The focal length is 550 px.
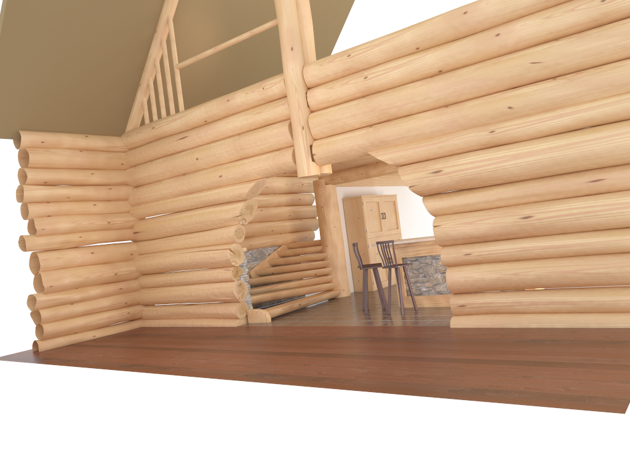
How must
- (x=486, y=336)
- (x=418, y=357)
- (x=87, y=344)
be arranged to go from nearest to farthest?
(x=418, y=357) → (x=486, y=336) → (x=87, y=344)

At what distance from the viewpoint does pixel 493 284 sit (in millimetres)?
7537

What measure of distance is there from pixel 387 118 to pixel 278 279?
18.2 feet

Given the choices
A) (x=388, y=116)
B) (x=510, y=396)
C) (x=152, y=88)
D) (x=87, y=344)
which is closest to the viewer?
(x=510, y=396)

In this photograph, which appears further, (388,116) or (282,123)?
(282,123)

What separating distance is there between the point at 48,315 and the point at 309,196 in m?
7.04

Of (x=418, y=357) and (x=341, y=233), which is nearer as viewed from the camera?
(x=418, y=357)

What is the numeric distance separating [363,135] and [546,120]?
2740 millimetres

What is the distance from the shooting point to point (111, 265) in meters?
12.0

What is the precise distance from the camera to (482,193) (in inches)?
301

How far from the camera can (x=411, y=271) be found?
10250 millimetres

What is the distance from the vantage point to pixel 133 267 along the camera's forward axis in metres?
12.4

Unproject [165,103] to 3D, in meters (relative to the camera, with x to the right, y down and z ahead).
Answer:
(-3.54, -3.14, 12.91)

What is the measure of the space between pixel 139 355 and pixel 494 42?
714 centimetres

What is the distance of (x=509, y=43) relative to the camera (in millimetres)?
7258

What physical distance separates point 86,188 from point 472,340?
8671mm

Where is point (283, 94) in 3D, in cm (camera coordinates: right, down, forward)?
(-56, -251, 969)

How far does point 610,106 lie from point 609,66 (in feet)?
1.59

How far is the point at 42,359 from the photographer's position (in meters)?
9.76

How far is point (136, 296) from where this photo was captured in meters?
12.5

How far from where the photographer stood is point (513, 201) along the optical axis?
292 inches

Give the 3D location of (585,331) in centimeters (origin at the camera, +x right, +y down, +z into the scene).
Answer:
(327, 116, 660)

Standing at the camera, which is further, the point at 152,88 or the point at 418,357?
the point at 152,88
